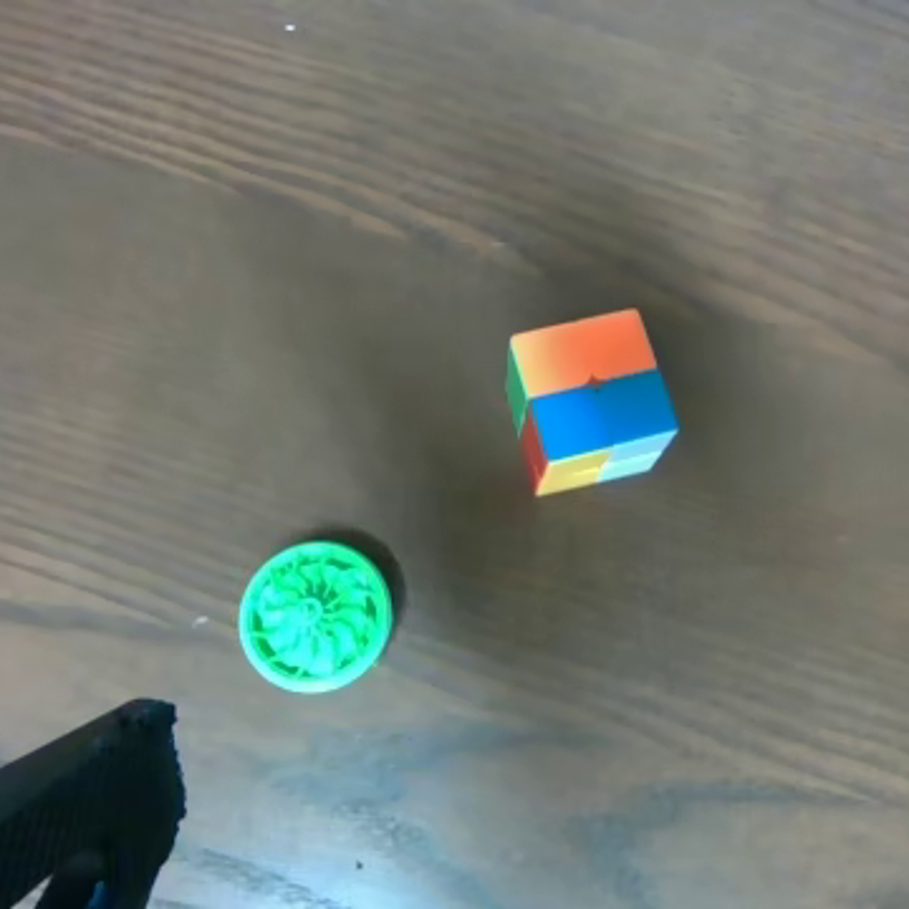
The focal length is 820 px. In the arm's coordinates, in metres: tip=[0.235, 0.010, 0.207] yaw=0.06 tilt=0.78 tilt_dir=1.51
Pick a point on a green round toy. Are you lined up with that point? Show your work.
Green round toy: pixel (314, 607)
Where the gripper would land if it went straight down: (483, 732)
Offset right in the picture ≈ -0.061 m
Offset up in the picture ≈ 0.041 m
Picture right, in the arm's axes = (cos(yaw), sin(yaw)) = (cos(0.06), sin(0.06)) = (0.998, 0.060)
Picture up, in the arm's axes = (-sin(yaw), cos(yaw)) = (-0.060, 0.998)
Move = offset right × picture right + offset up × picture up = -0.061 × (0.998, 0.060) + 0.041 × (-0.060, 0.998) = (-0.063, 0.037) m
New position = tip + move = (0.235, 0.010) + (-0.063, 0.037) = (0.172, 0.047) m
Distance to move = √((-0.063)² + 0.037²) = 0.073 m
Lined up (within 0.02 m)? 0.073 ≥ 0.02, so no
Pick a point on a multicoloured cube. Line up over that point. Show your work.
Multicoloured cube: pixel (589, 400)
Where the gripper would land if it went straight down: (483, 732)
Offset right in the picture ≈ 0.031 m
Offset up in the picture ≈ 0.111 m
Picture right, in the arm's axes = (cos(yaw), sin(yaw)) = (cos(0.06), sin(0.06)) = (0.998, 0.060)
Picture up, in the arm's axes = (-sin(yaw), cos(yaw)) = (-0.060, 0.998)
Move = offset right × picture right + offset up × picture up = 0.031 × (0.998, 0.060) + 0.111 × (-0.060, 0.998) = (0.024, 0.113) m
New position = tip + move = (0.235, 0.010) + (0.024, 0.113) = (0.259, 0.123) m
Distance to move = √(0.024² + 0.113²) = 0.116 m
Lined up before moving (within 0.02 m)? 0.116 ≥ 0.02, so no
